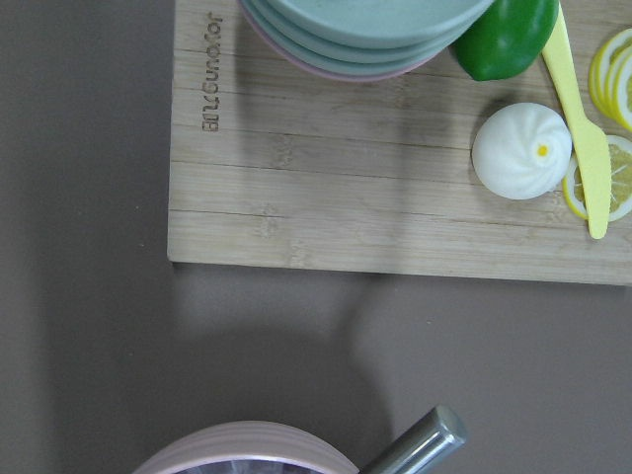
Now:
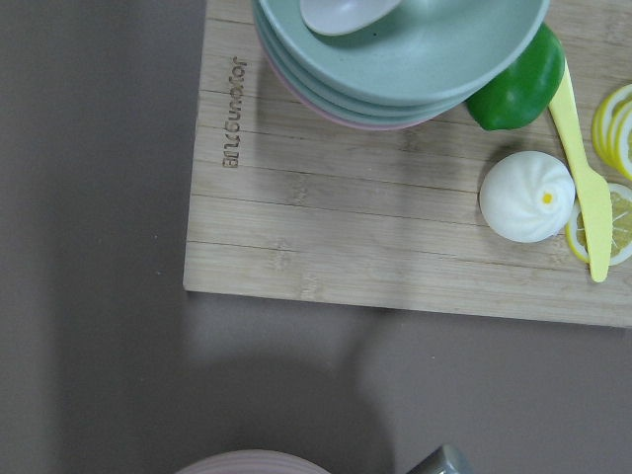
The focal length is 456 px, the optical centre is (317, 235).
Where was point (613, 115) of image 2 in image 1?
[611, 62]
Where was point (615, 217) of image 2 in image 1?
[614, 171]
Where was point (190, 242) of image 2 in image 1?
[172, 211]
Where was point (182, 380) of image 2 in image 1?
[172, 354]
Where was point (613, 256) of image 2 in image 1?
[613, 211]
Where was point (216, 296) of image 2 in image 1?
[203, 267]
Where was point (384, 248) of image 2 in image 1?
[374, 211]
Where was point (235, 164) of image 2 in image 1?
[215, 127]
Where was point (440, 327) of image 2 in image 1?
[435, 291]
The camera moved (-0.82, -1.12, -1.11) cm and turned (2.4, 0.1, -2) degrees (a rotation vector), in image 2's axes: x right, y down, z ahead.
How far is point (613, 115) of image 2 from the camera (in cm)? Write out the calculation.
Same point in image 1: (611, 62)
Lens distortion: small
Corrected for the turn = (611, 62) rotated by (-2.4, -0.1, 2) degrees = (611, 94)
Disparity in y = 94 - 115 = -21 px
Pixels from centre = 94 - 235 = -141 px
Depth = (focal length * move down - pixels from centre * move ahead) / disparity = (456 * (-1.12) - (-141) * (-1.11)) / (-21) = (-510.72 - 156.51) / (-21) = -667.23 / (-21) = 31.8 cm
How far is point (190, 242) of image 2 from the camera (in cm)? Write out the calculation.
Same point in image 1: (172, 211)
Lens distortion: small
Corrected for the turn = (172, 211) rotated by (-2.4, -0.1, 2) degrees = (172, 225)
Disparity in x = 172 - 190 = -18 px
Pixels from centre = 172 - 317 = -145 px
Depth = (focal length * move right - pixels from centre * move ahead) / disparity = (456 * (-0.82) - (-145) * (-1.11)) / (-18) = (-373.92 - 160.95) / (-18) = -534.87 / (-18) = 29.7 cm
